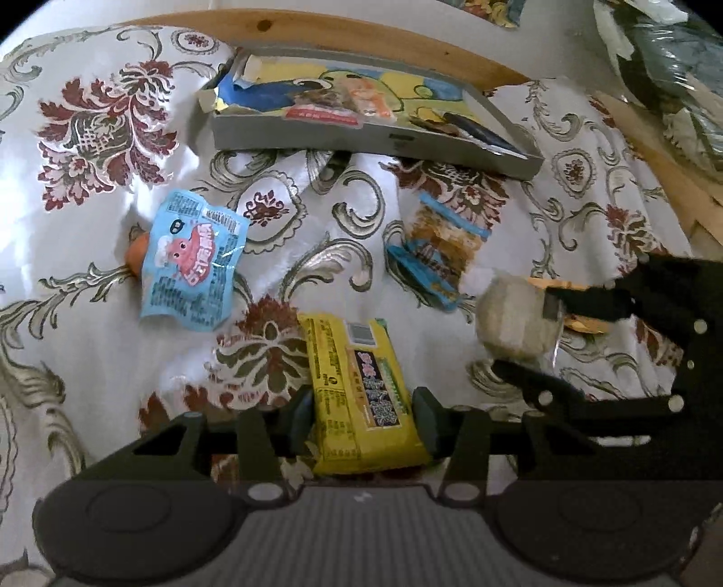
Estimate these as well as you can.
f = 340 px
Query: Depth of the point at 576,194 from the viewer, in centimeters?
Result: Approximately 32 centimeters.
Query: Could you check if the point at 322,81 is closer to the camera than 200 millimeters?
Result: No.
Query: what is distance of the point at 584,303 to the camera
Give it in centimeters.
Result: Approximately 15 centimeters.
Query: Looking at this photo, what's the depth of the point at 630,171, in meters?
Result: Approximately 0.29 meters.
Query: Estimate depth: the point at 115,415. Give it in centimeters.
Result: Approximately 12 centimeters.
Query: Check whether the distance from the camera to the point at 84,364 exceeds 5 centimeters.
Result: Yes.
